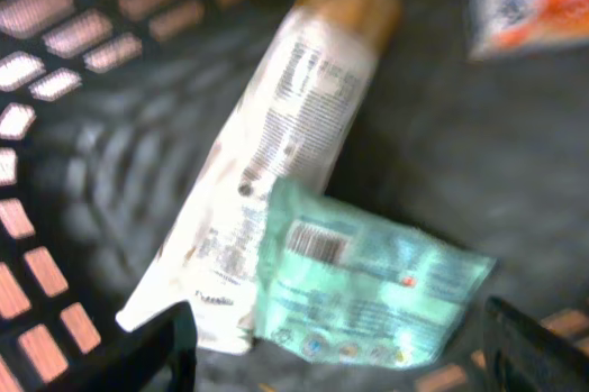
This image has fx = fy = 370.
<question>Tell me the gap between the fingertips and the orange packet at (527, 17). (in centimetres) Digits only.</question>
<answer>17.3</answer>
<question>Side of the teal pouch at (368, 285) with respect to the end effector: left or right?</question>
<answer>right</answer>
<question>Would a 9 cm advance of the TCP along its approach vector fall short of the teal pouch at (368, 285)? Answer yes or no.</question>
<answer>No</answer>
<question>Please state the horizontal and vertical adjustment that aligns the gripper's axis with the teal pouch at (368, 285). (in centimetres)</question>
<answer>right by 1.4 and down by 4.7</answer>
